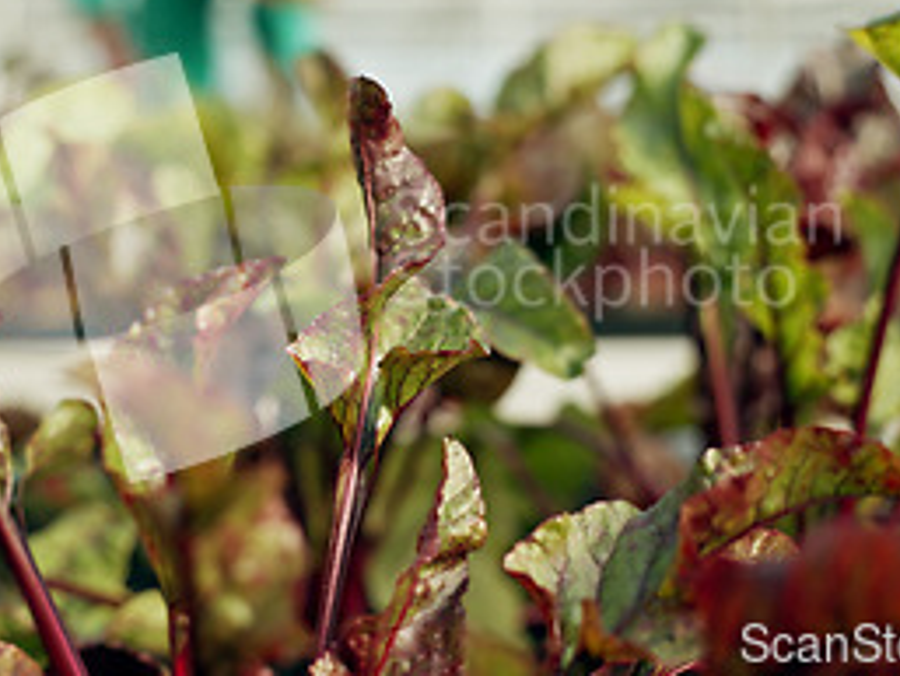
Checking: how far is the green leaf located at 719,208 from my camera right now? Measure in inches.
=> 21.5 inches from the camera.
